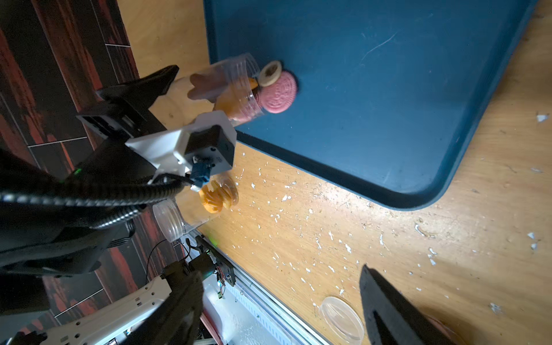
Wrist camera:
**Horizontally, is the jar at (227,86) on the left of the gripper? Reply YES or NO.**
YES.

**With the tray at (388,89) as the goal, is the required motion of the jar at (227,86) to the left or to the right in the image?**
Right.

